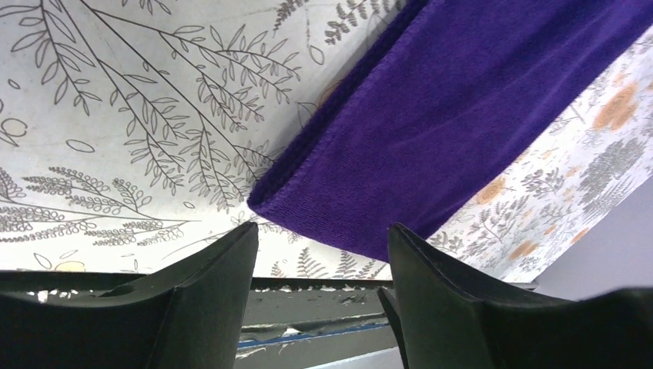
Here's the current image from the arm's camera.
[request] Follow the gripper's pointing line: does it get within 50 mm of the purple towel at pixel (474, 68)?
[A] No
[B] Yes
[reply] A
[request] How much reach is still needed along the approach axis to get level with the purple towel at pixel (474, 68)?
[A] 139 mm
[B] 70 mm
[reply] B
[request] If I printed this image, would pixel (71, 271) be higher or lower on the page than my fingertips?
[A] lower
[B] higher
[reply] A
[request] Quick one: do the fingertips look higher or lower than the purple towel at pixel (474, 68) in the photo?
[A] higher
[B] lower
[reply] B
